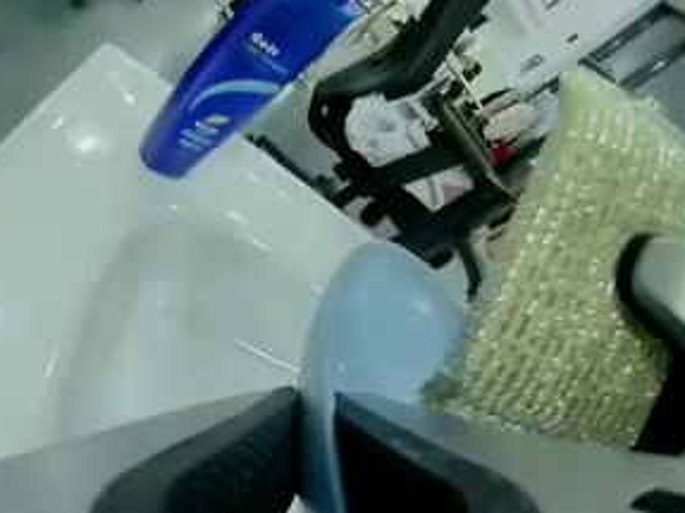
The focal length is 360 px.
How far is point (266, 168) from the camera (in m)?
0.35
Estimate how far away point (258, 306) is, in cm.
29.0
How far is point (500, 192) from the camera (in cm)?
32.1
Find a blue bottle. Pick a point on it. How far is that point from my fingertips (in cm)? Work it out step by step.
Where the fingertips would meet: at (324, 384), depth ≈ 11.0 cm
Blue bottle: at (237, 70), depth ≈ 19.7 cm
Ahead = object depth - fingertip depth = 19.7 - 11.0 = 8.7 cm
Right of the fingertips ≈ -4.4 cm
Down from the fingertips ≈ -14.0 cm
Total distance = √(ahead² + right² + down²) = √(8.7² + (-4.4)² + (-14.0)²) = 17.1 cm
